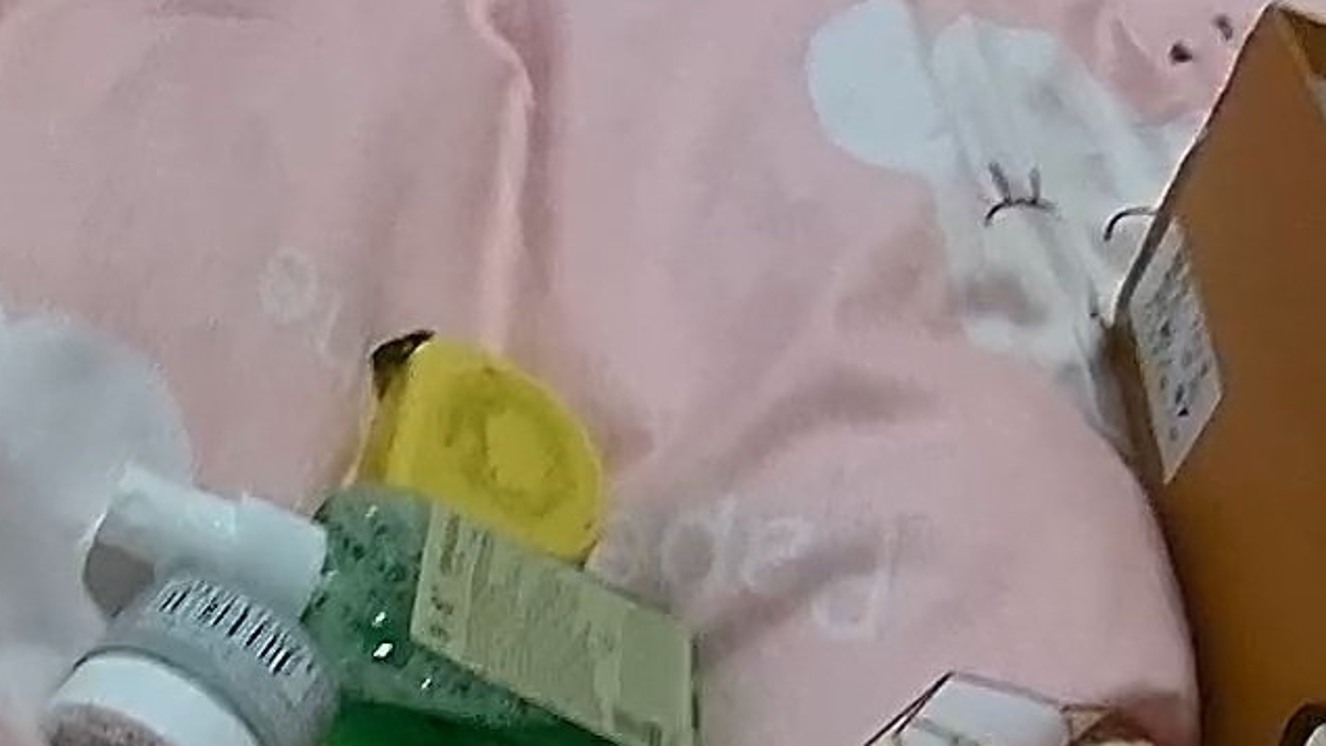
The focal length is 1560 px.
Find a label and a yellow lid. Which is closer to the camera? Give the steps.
Label: pixel (514, 638), depth ≈ 27.5 cm
Yellow lid: pixel (493, 444), depth ≈ 31.6 cm
Compare the depths: 27.5 < 31.6
Answer: label
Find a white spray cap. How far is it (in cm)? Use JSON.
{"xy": [193, 523], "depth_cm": 26.2}
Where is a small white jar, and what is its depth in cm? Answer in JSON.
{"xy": [172, 744], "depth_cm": 23.0}
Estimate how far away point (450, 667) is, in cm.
26.4
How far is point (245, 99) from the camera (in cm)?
31.4
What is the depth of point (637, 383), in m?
0.35
